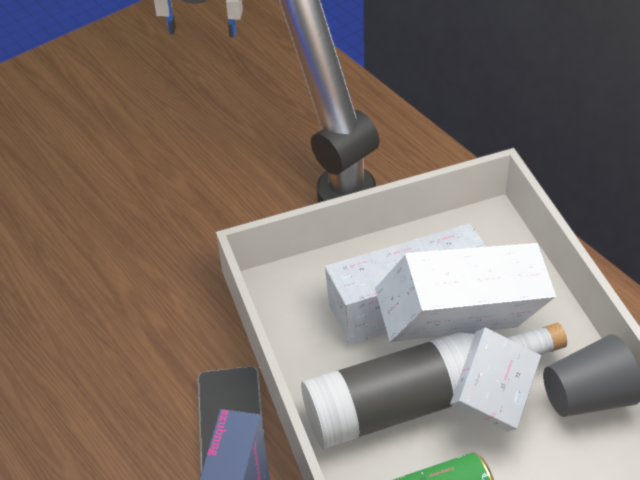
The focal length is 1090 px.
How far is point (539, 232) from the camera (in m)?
1.381
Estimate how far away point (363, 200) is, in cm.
136.7
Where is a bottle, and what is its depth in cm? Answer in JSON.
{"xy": [399, 385], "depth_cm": 117.1}
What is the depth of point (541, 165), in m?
1.914
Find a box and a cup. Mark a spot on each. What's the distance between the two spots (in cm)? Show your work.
Box: at (496, 379), depth ≈ 116.2 cm
Cup: at (594, 379), depth ≈ 116.8 cm
Offset across the image ≈ 10.6 cm
Depth offset = 116.8 − 116.2 = 0.6 cm
Total distance = √(offset across the image² + depth offset²) = √(10.6² + 0.6²) = 10.6 cm
